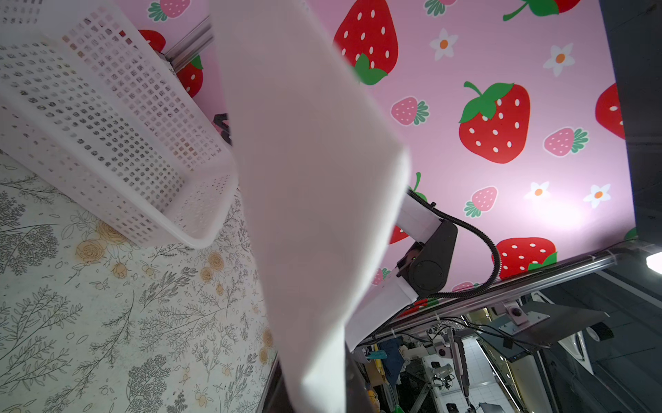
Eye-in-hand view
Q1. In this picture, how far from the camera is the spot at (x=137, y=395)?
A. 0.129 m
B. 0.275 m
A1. B.

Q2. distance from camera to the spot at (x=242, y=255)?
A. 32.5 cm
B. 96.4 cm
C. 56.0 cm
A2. C.

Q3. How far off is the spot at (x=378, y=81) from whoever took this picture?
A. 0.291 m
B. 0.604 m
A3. B.

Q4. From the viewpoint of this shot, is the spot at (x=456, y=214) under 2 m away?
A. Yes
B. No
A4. A.

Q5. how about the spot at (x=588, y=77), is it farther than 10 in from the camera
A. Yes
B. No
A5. A.

